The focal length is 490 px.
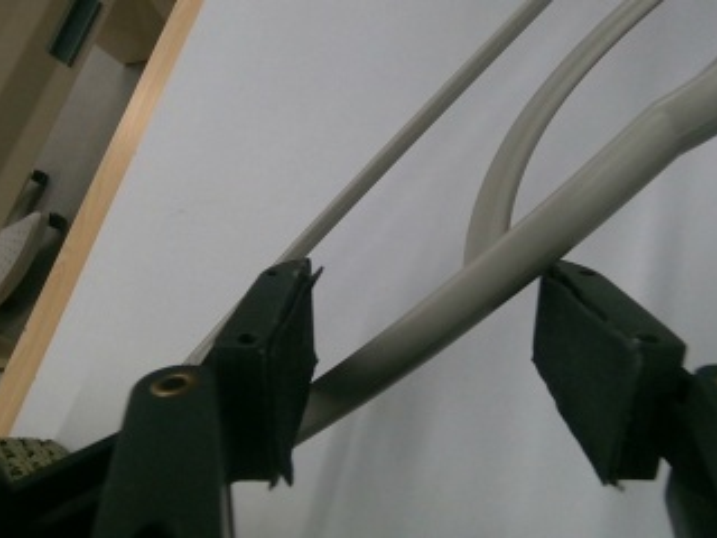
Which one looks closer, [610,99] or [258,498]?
[610,99]

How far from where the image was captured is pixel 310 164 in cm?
30.7

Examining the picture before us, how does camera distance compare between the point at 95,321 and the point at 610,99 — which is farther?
the point at 95,321

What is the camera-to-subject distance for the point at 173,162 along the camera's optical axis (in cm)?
39.1

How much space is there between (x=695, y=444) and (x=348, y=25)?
13.29 inches

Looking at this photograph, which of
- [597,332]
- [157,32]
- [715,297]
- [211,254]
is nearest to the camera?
[597,332]

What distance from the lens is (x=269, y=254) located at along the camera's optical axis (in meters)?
0.298

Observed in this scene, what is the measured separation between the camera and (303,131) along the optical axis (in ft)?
1.054

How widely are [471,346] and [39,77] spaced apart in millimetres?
1490

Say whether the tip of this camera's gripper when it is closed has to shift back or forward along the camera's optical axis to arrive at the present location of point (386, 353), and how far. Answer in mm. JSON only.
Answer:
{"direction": "back", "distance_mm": 21}

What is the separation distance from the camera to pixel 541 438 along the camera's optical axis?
0.185m

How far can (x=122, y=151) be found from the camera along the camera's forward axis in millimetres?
484

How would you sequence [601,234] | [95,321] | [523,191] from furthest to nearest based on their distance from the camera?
[95,321]
[523,191]
[601,234]

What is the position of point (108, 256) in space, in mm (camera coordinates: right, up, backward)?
(-198, 10, -393)

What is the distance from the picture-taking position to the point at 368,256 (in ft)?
0.851

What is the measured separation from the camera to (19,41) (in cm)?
124.4

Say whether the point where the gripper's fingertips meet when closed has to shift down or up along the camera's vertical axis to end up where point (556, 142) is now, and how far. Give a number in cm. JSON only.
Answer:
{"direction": "up", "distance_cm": 6.7}

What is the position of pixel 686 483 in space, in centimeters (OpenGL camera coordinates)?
(4.5, -3.0, -6.5)

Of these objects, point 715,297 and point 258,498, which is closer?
point 715,297

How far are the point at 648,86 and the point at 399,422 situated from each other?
18.6 cm

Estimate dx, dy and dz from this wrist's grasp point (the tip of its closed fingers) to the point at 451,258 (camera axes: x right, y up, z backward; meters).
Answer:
(0.031, 0.012, -0.119)

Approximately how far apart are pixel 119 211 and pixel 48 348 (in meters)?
0.121

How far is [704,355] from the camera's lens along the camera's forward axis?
0.166 meters

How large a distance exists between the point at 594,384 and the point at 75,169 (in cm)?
210.7

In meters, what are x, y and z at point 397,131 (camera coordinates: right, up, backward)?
(0.023, 0.079, -0.277)

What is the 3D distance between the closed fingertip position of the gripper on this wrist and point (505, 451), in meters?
0.111

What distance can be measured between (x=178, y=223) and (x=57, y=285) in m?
0.183
